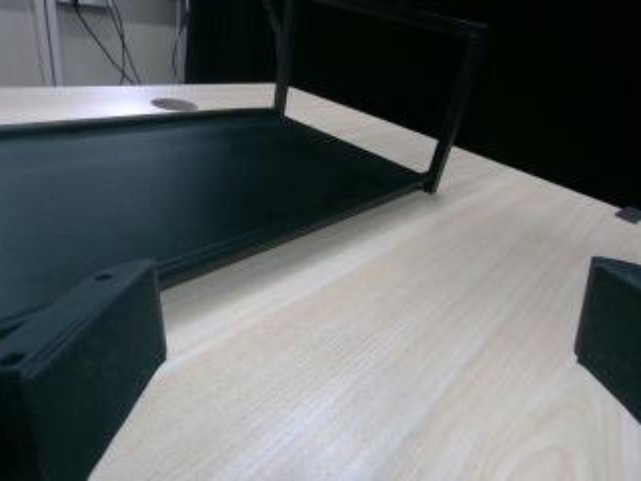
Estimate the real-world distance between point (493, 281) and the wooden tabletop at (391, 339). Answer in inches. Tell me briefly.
Straight-line distance, point (493, 281) to the wooden tabletop at (391, 339): 4.4 inches.

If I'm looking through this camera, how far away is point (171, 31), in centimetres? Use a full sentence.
The estimated depth of point (171, 31) from the camera is 164.9 centimetres.

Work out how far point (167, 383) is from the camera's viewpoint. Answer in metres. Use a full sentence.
From where the picture was taken, point (167, 383) is about 0.180 metres away.

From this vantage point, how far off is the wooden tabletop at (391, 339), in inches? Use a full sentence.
The wooden tabletop at (391, 339) appears at a camera distance of 9.0 inches.

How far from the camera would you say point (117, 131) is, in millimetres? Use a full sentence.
The distance between the lens and point (117, 131) is 394 millimetres.

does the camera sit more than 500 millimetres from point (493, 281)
no

